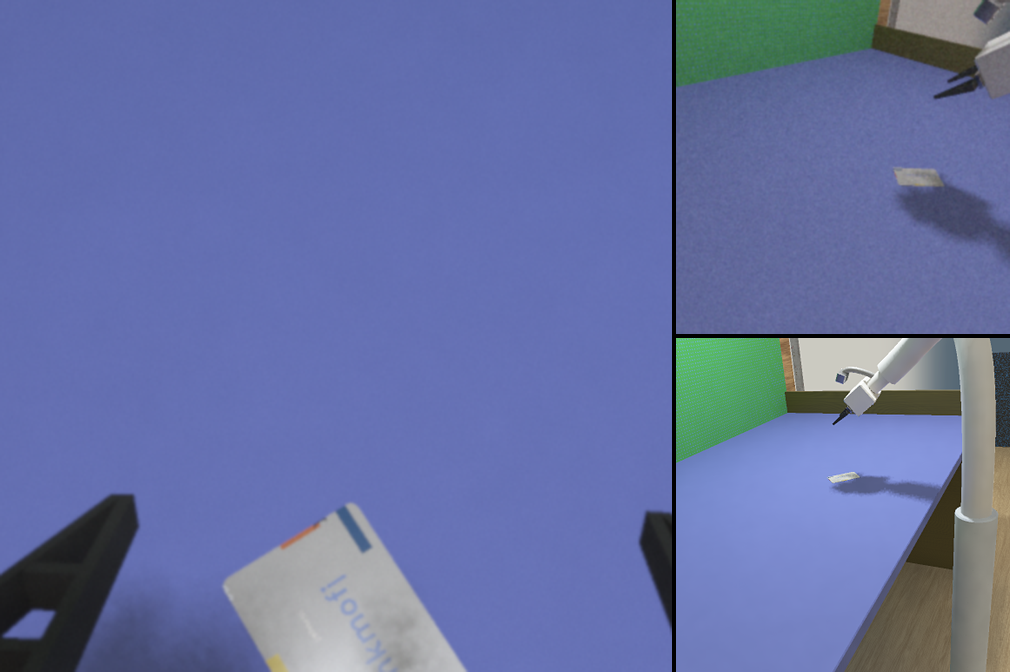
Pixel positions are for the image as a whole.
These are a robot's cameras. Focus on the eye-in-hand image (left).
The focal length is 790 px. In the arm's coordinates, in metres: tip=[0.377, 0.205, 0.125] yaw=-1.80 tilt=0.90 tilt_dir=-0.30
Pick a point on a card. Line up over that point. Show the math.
Card: pixel (357, 656)
Going straight down, the gripper lands at: (333, 639)
Error right in the picture ≈ 0.007 m
Error up in the picture ≈ -0.004 m
Picture right, in the arm's axes = (cos(yaw), sin(yaw)) = (cos(-1.80), sin(-1.80)) = (-0.227, -0.974)
Picture up, in the arm's axes = (-sin(yaw), cos(yaw)) = (0.974, -0.227)
Move = error right × picture right + error up × picture up = 0.007 × (-0.227, -0.974) + (-0.004) × (0.974, -0.227) = (-0.005, -0.006) m
Goal = tip + move = (0.377, 0.205) + (-0.005, -0.006) = (0.372, 0.199) m
Length of the move = √((-0.005)² + (-0.006)²) = 0.008 m
Lined up to begin with (within 0.02 m)? 0.008 < 0.02, so yes
